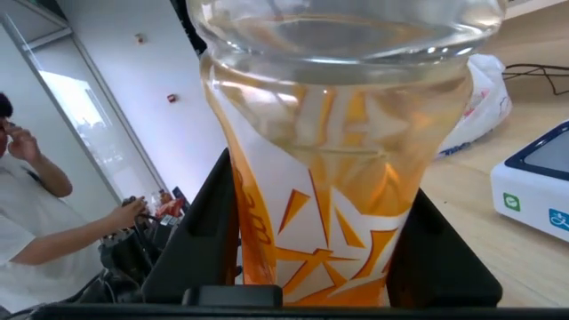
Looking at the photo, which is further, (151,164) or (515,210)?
(151,164)

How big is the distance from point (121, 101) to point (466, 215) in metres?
3.426

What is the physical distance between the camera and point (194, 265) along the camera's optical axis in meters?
0.070

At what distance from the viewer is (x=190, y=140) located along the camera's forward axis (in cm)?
319.1

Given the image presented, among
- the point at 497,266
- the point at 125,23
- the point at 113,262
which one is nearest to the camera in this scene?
the point at 497,266

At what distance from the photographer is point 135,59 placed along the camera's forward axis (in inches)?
116.57

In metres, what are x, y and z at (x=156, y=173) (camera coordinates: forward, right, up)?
(3.261, -1.425, -0.137)

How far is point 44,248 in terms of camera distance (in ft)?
2.437

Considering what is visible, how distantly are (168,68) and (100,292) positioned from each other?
291.6cm

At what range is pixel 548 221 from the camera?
262 millimetres

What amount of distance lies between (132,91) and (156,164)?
828mm

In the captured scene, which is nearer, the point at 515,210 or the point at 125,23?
the point at 515,210

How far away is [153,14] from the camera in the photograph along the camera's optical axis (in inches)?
109.83

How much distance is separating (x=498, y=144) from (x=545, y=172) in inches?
8.97

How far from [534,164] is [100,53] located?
3565 mm

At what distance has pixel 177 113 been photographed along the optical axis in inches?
122.57

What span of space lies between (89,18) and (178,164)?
1.670 metres

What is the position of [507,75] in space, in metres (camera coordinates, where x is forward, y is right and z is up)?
(0.694, 0.535, 0.209)

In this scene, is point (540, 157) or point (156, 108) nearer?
point (540, 157)

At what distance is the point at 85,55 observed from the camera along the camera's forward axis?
2940 millimetres

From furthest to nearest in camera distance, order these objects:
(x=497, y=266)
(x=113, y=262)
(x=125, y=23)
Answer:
(x=125, y=23) > (x=113, y=262) > (x=497, y=266)

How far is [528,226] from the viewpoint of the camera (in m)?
0.296

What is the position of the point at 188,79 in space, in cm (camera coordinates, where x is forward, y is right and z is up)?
(298.3, -98.6, 84.3)
